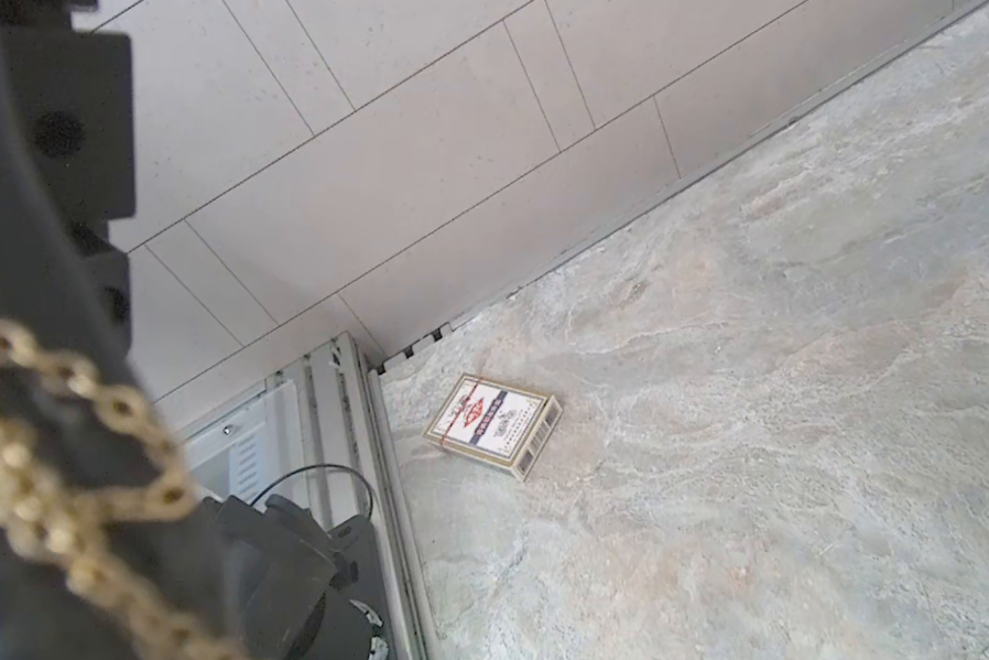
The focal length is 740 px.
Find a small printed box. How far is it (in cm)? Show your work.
Pixel: (492, 422)
Edges: (478, 460), (508, 384)
Size in the image = sqrt((508 - 478)^2 + (460 - 384)^2) = 82 px
Real size ≈ 5.8 cm
Distance from the camera = focal length * real size / size in the image = 740 * 5.8 / 82 = 52.3 cm
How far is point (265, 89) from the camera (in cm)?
57.7
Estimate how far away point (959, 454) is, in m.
0.417
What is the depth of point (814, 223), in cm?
57.0
